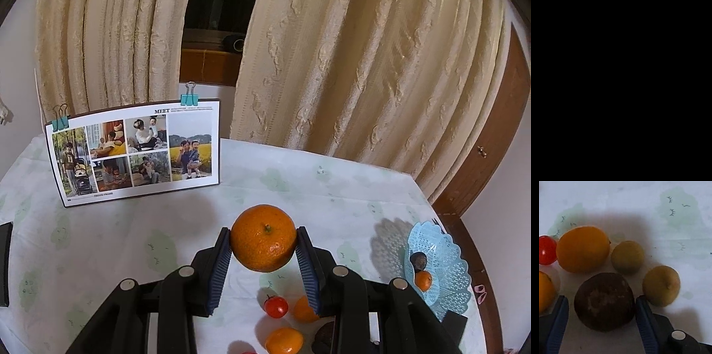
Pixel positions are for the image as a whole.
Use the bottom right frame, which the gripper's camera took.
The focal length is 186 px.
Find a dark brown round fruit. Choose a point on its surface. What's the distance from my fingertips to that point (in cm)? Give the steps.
Where the fingertips would meet: at (602, 305), depth ≈ 12.9 cm
Dark brown round fruit: at (604, 305), depth ≈ 10.8 cm
Ahead = object depth − fingertip depth = 10.8 − 12.9 = -2.1 cm
Right of the fingertips ≈ 0.1 cm
Down from the fingertips ≈ -0.6 cm
Distance = √(ahead² + right² + down²) = √((-2.1)² + 0.1² + (-0.6)²) = 2.2 cm
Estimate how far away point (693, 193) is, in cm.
18.5
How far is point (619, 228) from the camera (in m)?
0.177
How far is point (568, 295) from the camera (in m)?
0.145
